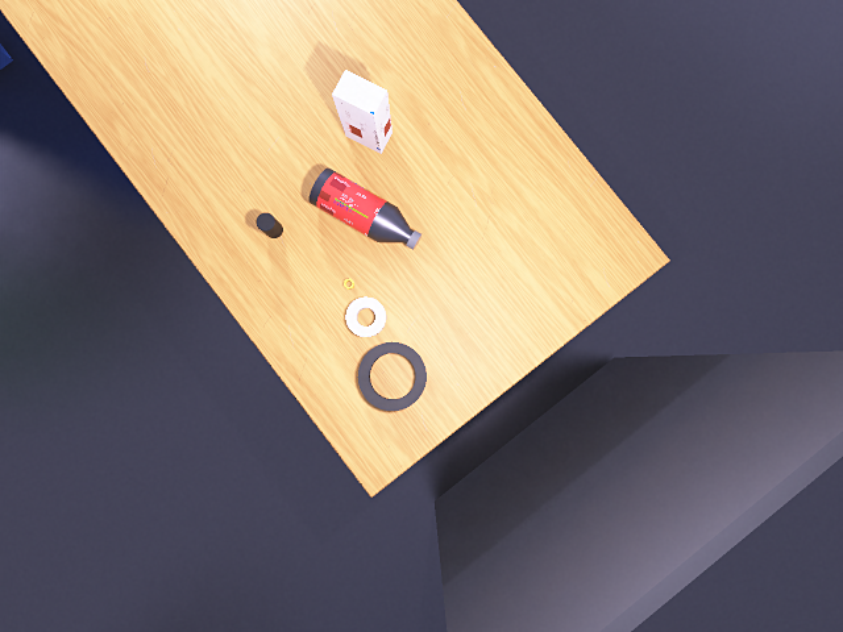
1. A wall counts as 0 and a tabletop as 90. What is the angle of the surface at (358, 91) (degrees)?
90
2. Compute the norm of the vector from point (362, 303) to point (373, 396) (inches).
6.1
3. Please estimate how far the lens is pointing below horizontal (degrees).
86
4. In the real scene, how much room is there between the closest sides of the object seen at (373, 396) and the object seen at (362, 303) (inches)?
0.7
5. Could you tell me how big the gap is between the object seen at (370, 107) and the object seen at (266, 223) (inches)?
7.4
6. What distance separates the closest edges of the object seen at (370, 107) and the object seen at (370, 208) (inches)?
2.8
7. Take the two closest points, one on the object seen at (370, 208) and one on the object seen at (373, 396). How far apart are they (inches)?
6.0
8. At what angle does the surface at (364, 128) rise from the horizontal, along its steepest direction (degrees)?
90
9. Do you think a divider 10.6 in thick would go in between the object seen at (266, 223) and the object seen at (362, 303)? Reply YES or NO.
NO
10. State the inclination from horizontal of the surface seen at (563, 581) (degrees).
90
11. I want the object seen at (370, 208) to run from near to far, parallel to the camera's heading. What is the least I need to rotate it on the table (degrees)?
61
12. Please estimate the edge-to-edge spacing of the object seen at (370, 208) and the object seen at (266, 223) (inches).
2.4
